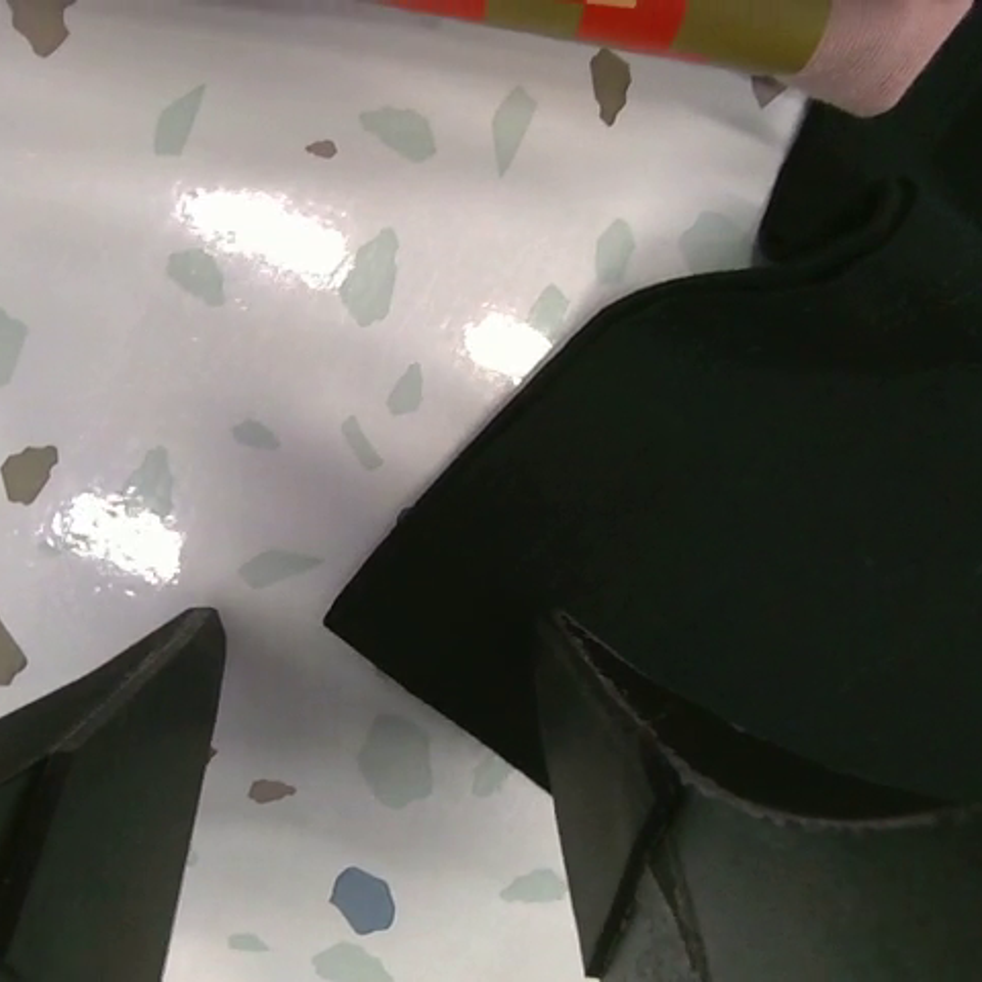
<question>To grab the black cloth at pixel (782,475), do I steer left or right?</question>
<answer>Right, as far as I can tell.</answer>
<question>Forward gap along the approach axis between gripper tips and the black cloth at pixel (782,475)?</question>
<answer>2.3 cm from the fingertips.</answer>
